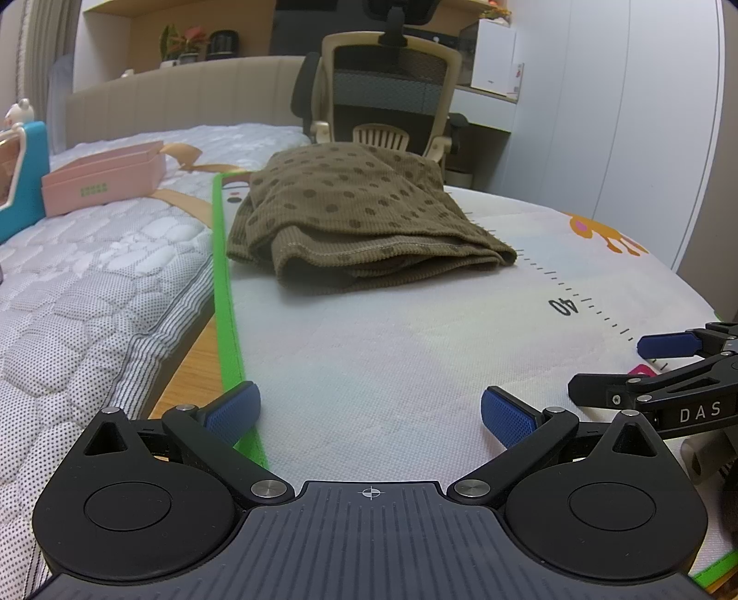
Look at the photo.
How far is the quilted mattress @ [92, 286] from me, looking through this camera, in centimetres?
approx. 21.3 centimetres
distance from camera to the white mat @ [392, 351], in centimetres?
approx. 19.4 centimetres
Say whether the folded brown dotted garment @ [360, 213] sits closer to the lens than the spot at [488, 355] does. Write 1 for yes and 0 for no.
0
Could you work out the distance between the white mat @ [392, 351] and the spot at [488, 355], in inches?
approx. 2.4 inches
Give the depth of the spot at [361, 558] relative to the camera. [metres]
approx. 0.044 metres
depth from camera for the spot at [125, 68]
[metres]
approx. 1.359 metres
